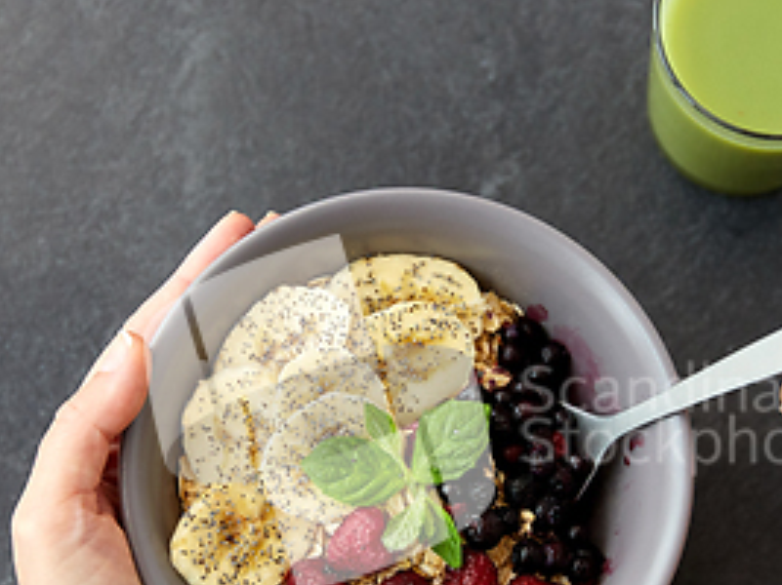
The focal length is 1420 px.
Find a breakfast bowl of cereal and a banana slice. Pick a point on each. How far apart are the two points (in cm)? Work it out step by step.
Breakfast bowl of cereal: at (402, 475), depth ≈ 41.7 cm
Banana slice: at (411, 285), depth ≈ 42.8 cm
Difference across the image ≈ 5.7 cm
Depth difference = 42.8 − 41.7 = 1.1 cm
Straight-line distance = √(difference across the image² + depth difference²) = √(5.7² + 1.1²) = 5.8 cm
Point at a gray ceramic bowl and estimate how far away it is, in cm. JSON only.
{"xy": [619, 507], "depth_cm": 42.4}
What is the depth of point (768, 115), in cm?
45.8
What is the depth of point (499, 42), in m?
0.496
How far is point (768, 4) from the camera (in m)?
0.464
